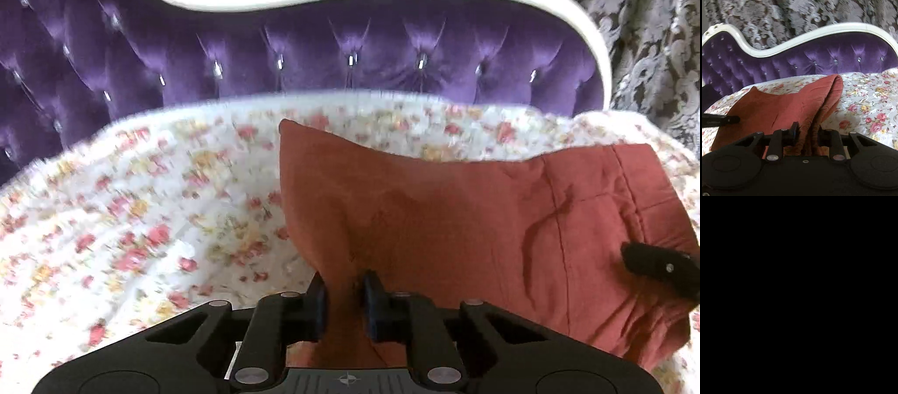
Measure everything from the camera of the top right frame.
The floral bedspread @ (887, 105) has a depth from the camera of twenty-one centimetres.
The depth at the spot at pixel (810, 37) is forty-two centimetres.
The floral bedspread @ (887, 105) and the spot at pixel (763, 34) are sixty-seven centimetres apart.
The distance from the spot at pixel (860, 76) to the spot at pixel (872, 59) is nine centimetres.
Of the spot at pixel (785, 11) and the spot at pixel (868, 56), nearest the camera position is the spot at pixel (868, 56).
Along the viewing axis, the spot at pixel (763, 34) lies beyond the spot at pixel (860, 76) by twenty centimetres.
The distance from the camera to the spot at pixel (872, 59) is thirty-four centimetres.
The spot at pixel (796, 90) and the spot at pixel (785, 11) are forty centimetres apart.
